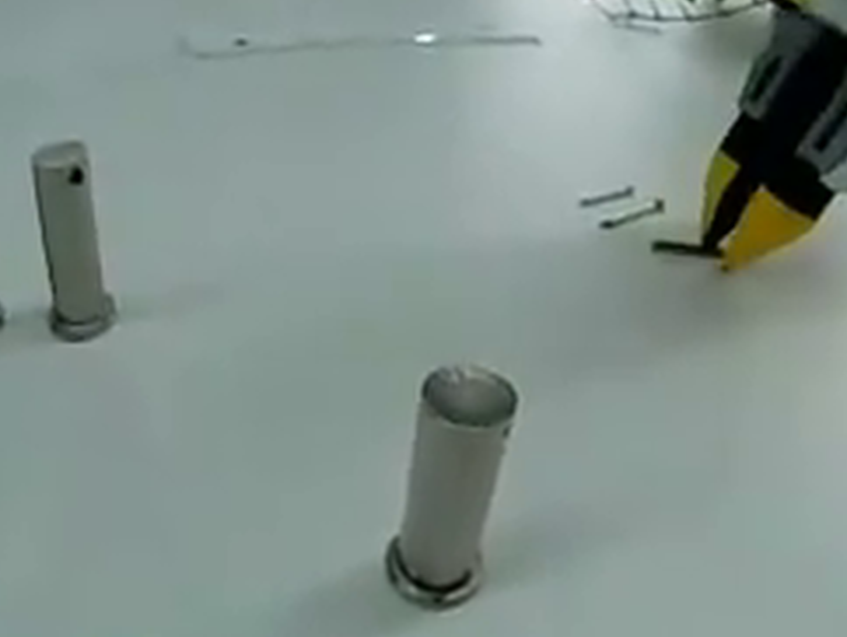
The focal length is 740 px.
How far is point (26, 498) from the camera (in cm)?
17.0
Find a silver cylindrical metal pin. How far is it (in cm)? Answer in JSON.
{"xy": [463, 425], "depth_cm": 14.4}
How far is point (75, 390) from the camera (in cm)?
20.5
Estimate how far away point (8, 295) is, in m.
0.227
